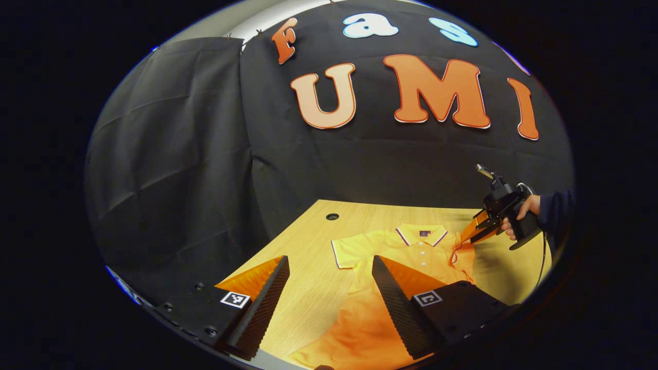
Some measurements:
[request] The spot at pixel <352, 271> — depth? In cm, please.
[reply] The range from the camera to the spot at pixel <352, 271> is 39.3 cm.
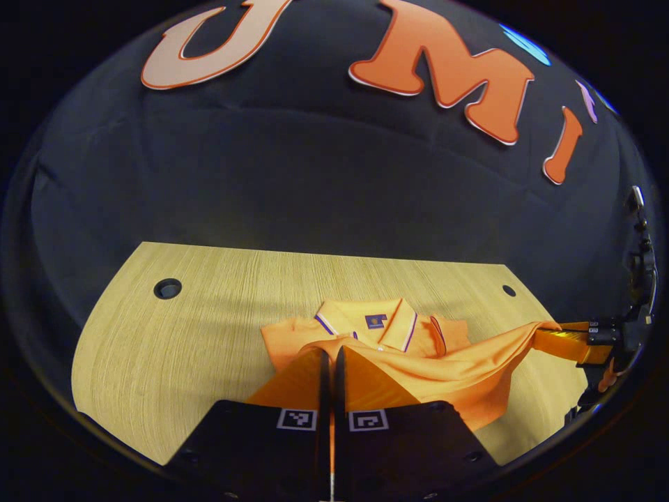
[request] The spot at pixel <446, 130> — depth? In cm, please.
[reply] The range from the camera to the spot at pixel <446, 130> is 32.6 cm.
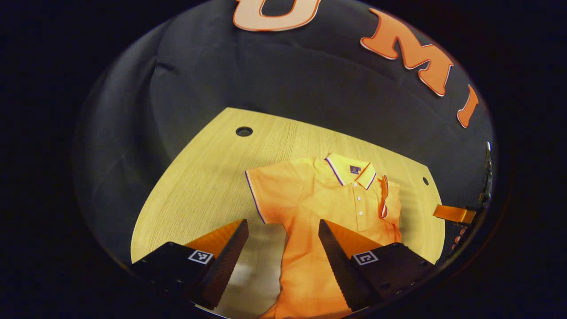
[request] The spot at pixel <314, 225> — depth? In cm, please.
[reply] The range from the camera to the spot at pixel <314, 225> is 26.1 cm.
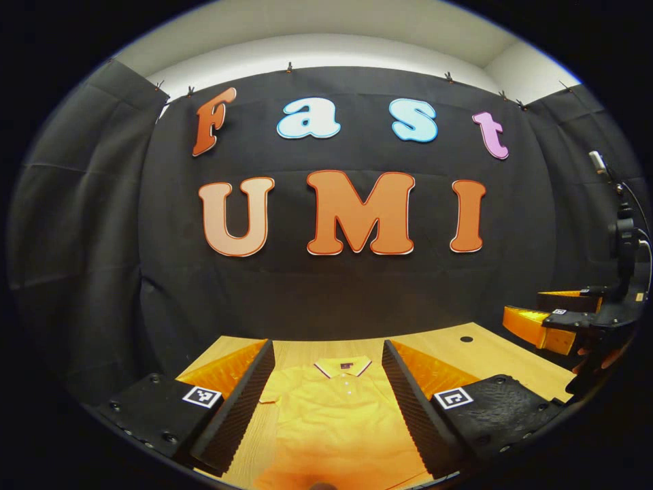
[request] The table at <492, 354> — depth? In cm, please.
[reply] The range from the camera to the table at <492, 354> is 48.7 cm.
